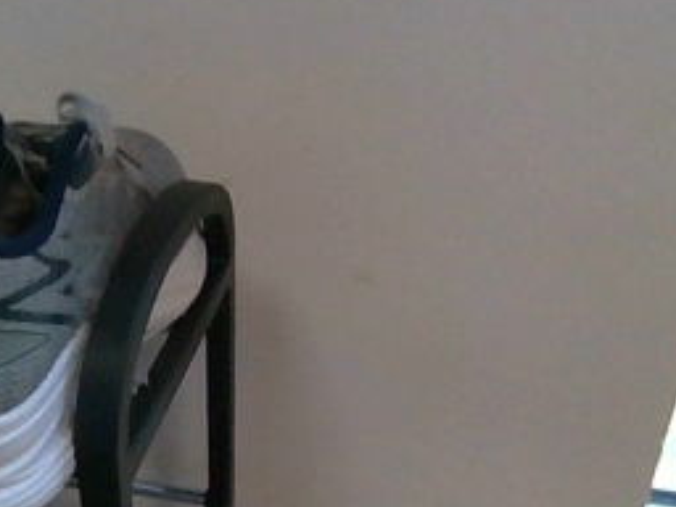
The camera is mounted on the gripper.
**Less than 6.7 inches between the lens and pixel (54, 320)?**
Nope.

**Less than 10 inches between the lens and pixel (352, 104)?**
Nope.

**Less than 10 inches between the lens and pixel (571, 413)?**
Nope.

